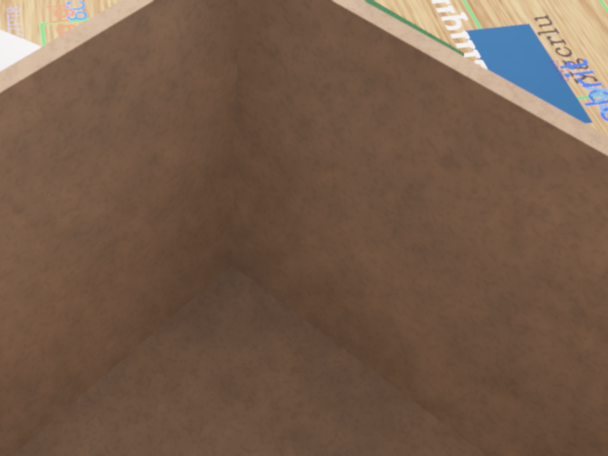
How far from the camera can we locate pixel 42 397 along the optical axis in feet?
1.417

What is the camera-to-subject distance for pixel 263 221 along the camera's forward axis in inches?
18.54

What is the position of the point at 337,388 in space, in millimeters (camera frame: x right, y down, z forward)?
(18, 87, 479)

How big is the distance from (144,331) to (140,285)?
1.69 inches

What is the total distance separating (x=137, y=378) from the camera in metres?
0.473

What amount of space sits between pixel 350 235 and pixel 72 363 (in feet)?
0.501

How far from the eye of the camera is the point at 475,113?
12.84 inches

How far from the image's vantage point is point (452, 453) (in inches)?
18.14

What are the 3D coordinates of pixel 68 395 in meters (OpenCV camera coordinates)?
(-0.122, 0.087, 0.453)

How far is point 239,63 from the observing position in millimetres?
403

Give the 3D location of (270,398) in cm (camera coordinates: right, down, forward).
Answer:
(-1.8, 9.2, 47.2)

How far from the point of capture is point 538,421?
41.3 centimetres

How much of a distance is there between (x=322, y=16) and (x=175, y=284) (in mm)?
190

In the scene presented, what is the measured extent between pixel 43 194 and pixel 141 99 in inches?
2.20

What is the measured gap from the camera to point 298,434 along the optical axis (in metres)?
0.460

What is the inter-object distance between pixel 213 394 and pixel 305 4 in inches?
8.66

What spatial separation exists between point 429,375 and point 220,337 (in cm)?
12.0

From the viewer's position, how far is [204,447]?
452 mm
